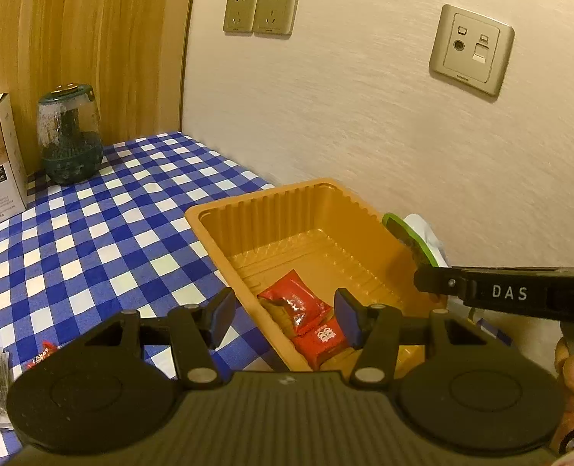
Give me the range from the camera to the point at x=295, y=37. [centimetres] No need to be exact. 35 cm
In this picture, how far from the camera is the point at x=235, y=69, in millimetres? 454 mm
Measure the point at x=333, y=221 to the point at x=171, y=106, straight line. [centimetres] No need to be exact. 48 cm
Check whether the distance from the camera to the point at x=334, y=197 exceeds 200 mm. yes
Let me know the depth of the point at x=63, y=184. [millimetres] 387 mm
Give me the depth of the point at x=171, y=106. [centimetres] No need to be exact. 59 cm
